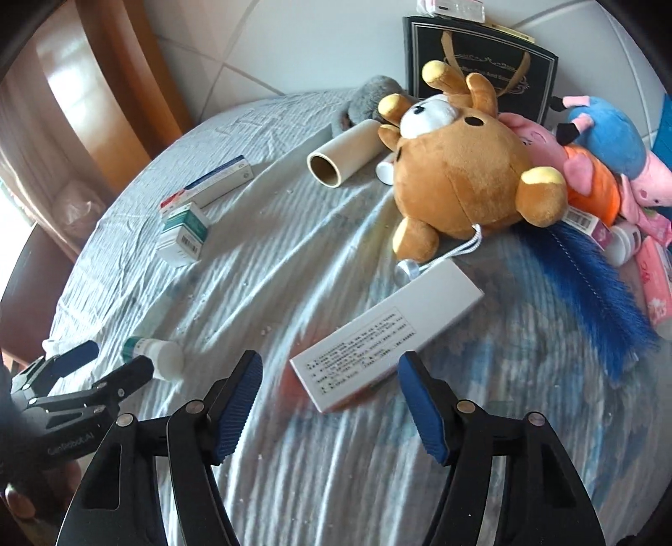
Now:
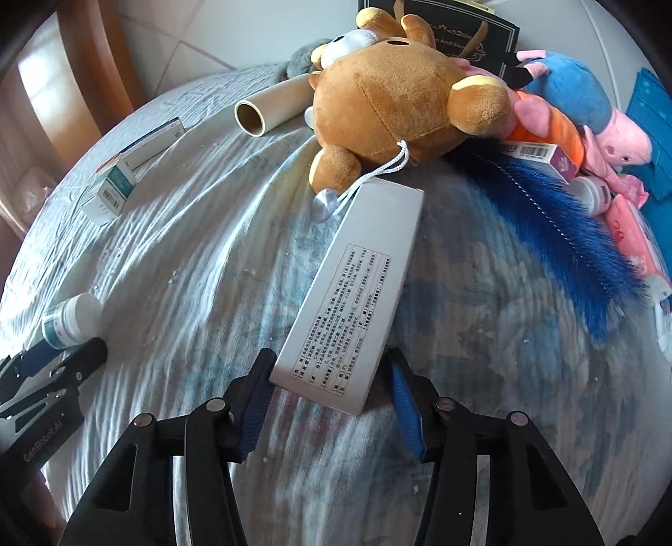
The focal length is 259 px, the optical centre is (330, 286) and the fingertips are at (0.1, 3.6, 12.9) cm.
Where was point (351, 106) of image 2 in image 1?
[438, 192]
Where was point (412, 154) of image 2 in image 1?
[483, 235]
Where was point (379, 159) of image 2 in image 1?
[455, 234]
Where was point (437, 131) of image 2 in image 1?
[506, 217]
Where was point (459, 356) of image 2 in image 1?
[504, 400]
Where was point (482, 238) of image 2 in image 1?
[530, 299]
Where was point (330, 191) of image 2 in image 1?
[411, 261]
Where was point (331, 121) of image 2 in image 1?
[417, 200]
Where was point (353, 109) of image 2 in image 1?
[438, 196]
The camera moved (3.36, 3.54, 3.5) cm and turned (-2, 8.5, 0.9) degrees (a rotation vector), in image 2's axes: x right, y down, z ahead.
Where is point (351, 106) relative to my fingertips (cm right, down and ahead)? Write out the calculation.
Same point in image 1: (438, 192)
Lens distortion: too large to triangulate
Depth by eye ≈ 12.1 cm
Right of the camera ≈ 1.2 cm
Down from the camera ≈ -10.3 cm
Offset = (right, down, depth) - fingertips = (1.2, -10.3, 12.1) - (0.1, 3.6, 12.9) = (1.1, -13.9, -0.8) cm
Between the fingers? no
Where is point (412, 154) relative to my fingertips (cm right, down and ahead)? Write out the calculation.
Same point in image 1: (483, 235)
Lens distortion: too large to triangulate
Depth by eye ≈ 13.8 cm
Right of the camera ≈ 5.0 cm
Down from the camera ≈ -8.1 cm
Offset = (right, down, depth) - fingertips = (5.0, -8.1, 13.8) - (0.1, 3.6, 12.9) = (4.9, -11.7, 0.9) cm
Between the fingers? no
